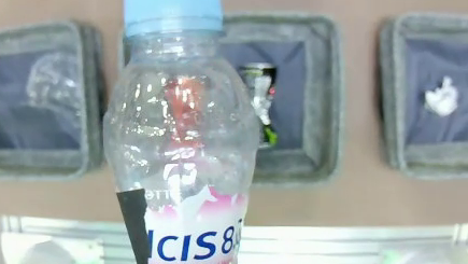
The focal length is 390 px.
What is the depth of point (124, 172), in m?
0.098
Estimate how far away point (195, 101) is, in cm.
9.5
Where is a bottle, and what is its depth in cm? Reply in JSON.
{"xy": [180, 124], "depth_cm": 9.4}
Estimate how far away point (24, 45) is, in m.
0.583
